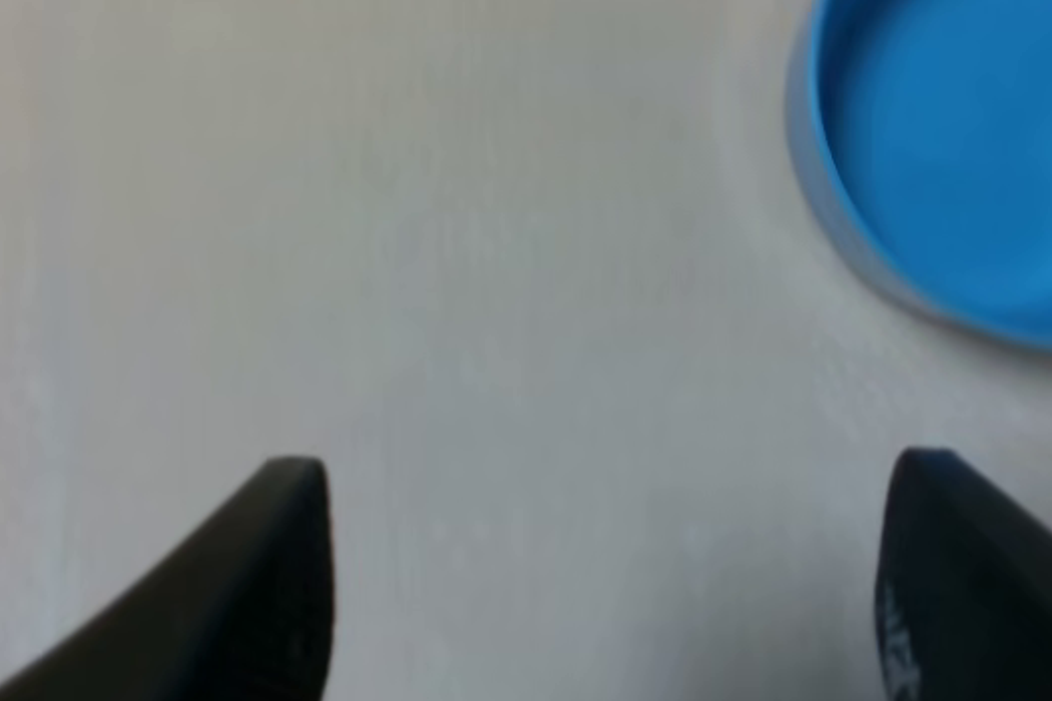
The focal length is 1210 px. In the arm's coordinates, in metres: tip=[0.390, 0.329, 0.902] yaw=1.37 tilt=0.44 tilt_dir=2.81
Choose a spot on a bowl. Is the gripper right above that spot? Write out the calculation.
Bowl: pixel (1006, 75)
Where the gripper would land: (534, 385)
Error right in the image ~ 0.121 m
Error up in the image ~ 0.078 m
Image right, in the arm's axes = (cos(yaw), sin(yaw)) = (cos(1.37), sin(1.37)) = (0.199, 0.980)
Image up, in the arm's axes = (-sin(yaw), cos(yaw)) = (-0.980, 0.199)
Move = error right * image right + error up * image up = 0.121 * (0.199, 0.980) + 0.078 * (-0.980, 0.199) = (-0.052, 0.134) m
Goal = tip + move = (0.390, 0.329) + (-0.052, 0.134) = (0.338, 0.463) m
Distance to move = sqrt((-0.052)**2 + 0.134**2) = 0.144 m
Lined up (within 0.02 m)? 0.144 >= 0.02, so no
